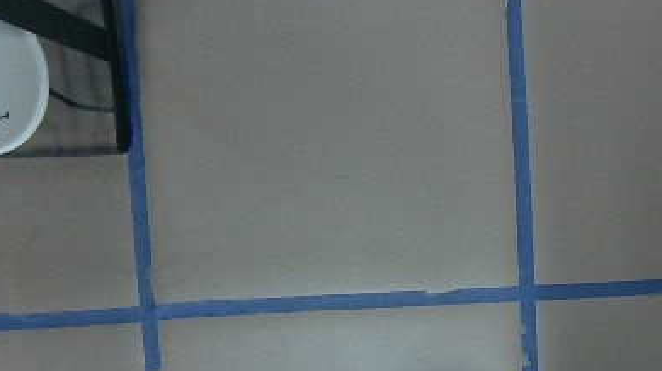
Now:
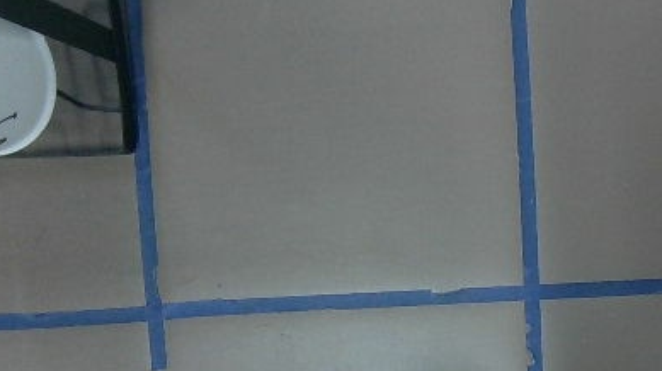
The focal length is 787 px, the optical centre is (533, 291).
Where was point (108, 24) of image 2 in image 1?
[101, 24]
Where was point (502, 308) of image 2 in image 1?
[498, 309]
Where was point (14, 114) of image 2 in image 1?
[5, 115]
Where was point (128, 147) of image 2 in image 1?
[121, 146]
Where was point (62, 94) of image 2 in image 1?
[54, 94]
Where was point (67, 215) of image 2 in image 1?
[60, 215]
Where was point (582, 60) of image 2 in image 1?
[578, 60]
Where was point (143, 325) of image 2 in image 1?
[137, 326]
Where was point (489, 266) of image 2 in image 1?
[484, 267]
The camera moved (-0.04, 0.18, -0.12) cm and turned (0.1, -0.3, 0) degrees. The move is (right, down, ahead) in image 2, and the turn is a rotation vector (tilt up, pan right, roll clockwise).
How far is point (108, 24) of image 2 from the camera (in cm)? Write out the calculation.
Match in image 1: (101, 24)
Lens distortion: small
Corrected for the turn = (101, 24) rotated by (-0.1, 0.3, 0) degrees = (107, 26)
Disparity in y = 26 - 24 = 2 px, too small to triangulate
Depth: about 48.7 cm
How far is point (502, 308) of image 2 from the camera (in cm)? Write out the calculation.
Match in image 1: (498, 309)
Lens distortion: small
Corrected for the turn = (498, 309) rotated by (-0.1, 0.3, 0) degrees = (502, 310)
Disparity in y = 310 - 308 = 2 px, too small to triangulate
Depth: about 50.1 cm
